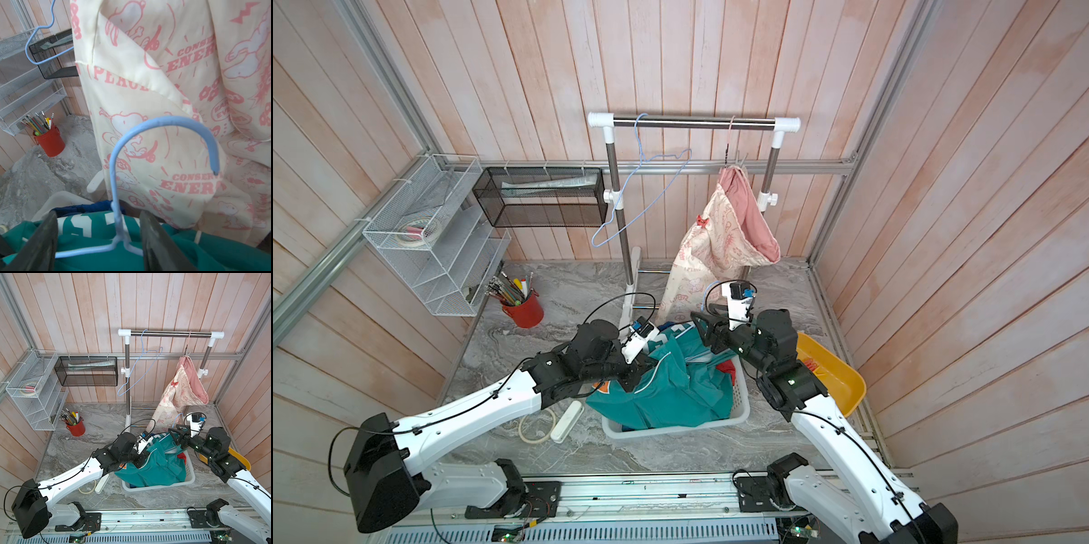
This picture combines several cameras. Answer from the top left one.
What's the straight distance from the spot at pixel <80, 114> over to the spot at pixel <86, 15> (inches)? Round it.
That's roughly 32 inches.
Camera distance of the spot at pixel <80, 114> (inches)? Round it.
The spot at pixel <80, 114> sits about 34 inches away.
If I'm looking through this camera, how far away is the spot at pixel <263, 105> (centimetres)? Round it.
I'd say 23 centimetres.
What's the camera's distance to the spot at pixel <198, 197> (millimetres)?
Estimated at 157 millimetres.
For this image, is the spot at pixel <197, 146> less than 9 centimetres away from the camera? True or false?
false
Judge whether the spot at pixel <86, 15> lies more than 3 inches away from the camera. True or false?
true
